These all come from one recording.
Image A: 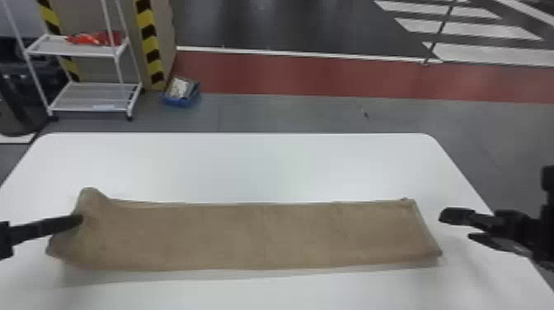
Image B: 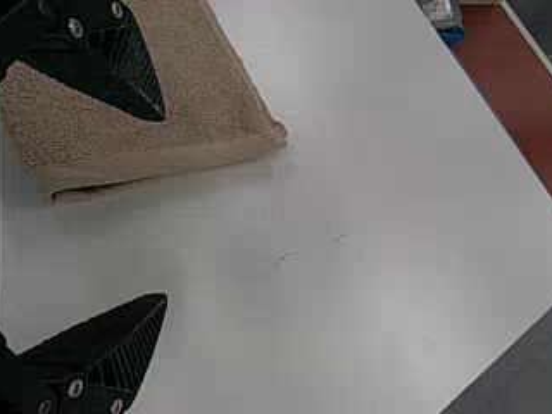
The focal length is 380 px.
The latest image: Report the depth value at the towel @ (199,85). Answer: 11.1 inches
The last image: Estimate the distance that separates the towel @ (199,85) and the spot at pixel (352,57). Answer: 6.6 inches
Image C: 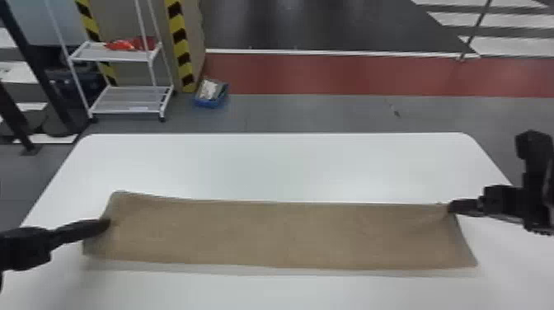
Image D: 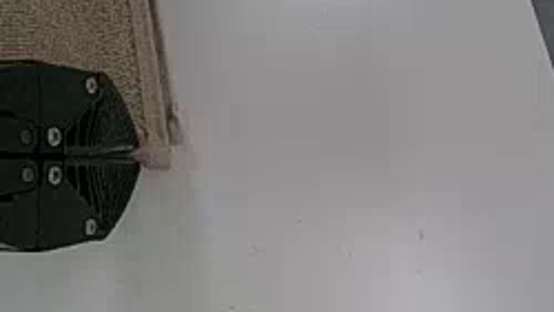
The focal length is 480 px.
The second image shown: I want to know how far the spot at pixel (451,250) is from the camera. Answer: 12.0 inches
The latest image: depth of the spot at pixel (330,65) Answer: 10.8 inches
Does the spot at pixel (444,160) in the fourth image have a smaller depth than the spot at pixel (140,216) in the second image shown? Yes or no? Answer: no
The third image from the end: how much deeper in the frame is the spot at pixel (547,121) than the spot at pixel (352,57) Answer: 68.5 inches
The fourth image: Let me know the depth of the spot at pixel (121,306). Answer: 8.2 inches
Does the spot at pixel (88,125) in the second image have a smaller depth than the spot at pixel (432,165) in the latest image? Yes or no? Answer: yes
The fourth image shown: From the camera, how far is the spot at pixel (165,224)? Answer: 8.8 inches
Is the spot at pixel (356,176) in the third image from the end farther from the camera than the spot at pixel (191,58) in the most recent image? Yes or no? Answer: yes
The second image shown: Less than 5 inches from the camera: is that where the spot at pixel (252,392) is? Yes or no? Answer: no
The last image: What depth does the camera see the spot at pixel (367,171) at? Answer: 10.6 inches
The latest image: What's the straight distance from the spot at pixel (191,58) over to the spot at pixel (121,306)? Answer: 4.8 inches
